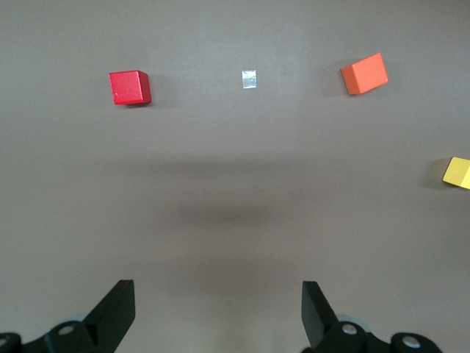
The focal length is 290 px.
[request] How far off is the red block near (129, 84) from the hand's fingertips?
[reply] Distance from the claw tips to the red block near (129, 84) is estimated at 397 mm.
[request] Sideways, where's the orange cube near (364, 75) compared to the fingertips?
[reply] Taken left-right from the claw, the orange cube near (364, 75) is located 219 mm to the right.
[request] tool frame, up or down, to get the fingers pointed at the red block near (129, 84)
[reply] For pointing at the red block near (129, 84), the required vertical shift in the gripper's frame is up.
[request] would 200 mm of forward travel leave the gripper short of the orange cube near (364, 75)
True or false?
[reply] true
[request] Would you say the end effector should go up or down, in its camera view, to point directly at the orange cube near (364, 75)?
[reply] To point straight at the orange cube near (364, 75), the robot's hand shifts in its camera picture up.
